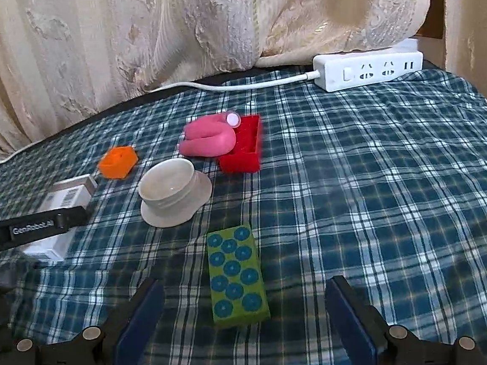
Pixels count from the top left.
An arm moving in from the image's left side grabs the first object it reaches horizontally. Which is it, the white power strip or the green dotted block at pixel (236, 285)?
=> the green dotted block
Sliding the white power strip straight sideways out of the frame, which way is the shorter trip, right or left?
=> right
Which of the white power strip or the green dotted block at pixel (236, 285) leaves more empty space between itself and the top of the image?
=> the green dotted block
